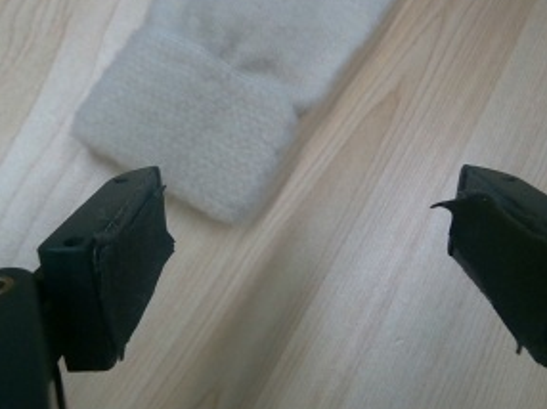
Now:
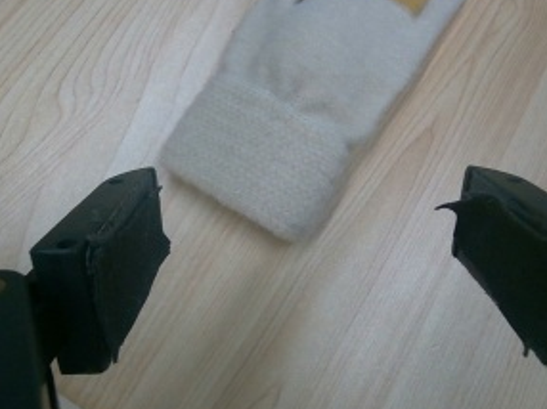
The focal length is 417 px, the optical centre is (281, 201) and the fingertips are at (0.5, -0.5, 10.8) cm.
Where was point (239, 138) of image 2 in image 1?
[165, 102]
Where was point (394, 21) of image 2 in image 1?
out of view
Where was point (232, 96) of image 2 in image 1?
[157, 53]
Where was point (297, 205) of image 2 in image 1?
[234, 180]
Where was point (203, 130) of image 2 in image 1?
[123, 94]
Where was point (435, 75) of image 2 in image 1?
[401, 29]
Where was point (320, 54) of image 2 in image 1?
[261, 1]
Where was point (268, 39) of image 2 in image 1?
out of view
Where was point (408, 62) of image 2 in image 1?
[368, 13]
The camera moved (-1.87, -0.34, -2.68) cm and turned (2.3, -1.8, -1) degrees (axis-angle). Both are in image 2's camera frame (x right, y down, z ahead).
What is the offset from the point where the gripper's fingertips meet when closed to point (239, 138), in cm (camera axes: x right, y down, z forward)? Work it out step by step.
Match in image 1: (165, 102)
Lens distortion: small
Without the rotation = (165, 102) rotated by (-2.3, 1.8, 1) degrees = (182, 118)
Parallax in x = 182 − 239 = -57 px
Pixels from centre = 182 − 281 = -99 px
Depth = (focal length × move right − pixels from centre × move ahead) ÷ parallax = (417 × (-1.87) − (-99) × (-2.68)) ÷ (-57) = (-779.79 − 265.32) ÷ (-57) = -1045.11 ÷ (-57) = 18.3 cm
Right of the camera = (x − centre x) × depth ÷ focal length = (239 − 281) × 18.3 ÷ 417 = -1.8 cm
Down from the camera = (y − centre y) × depth ÷ focal length = (138 − 201) × 18.3 ÷ 417 = -2.8 cm
From the fingertips = (right, down, depth) − fingertips = (-1.8, -2.8, 18.3) − (0.5, -0.5, 10.8) = (-2.3, -2.3, 7.5) cm
Between the fingers? no
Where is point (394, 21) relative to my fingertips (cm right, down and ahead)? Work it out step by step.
Match in image 1: out of view, so can't triangulate
Depth by eye ≈ 21.1 cm
Right of the camera = (x − centre x) × depth ÷ focal length = (394 − 281) × 21.1 ÷ 417 = 5.7 cm
Down from the camera = (y − centre y) × depth ÷ focal length = (21 − 201) × 21.1 ÷ 417 = -9.1 cm
From the fingertips = (right, down, depth) − fingertips = (5.7, -9.1, 21.1) − (0.5, -0.5, 10.8) = (5.2, -8.6, 10.3) cm
Between the fingers? no
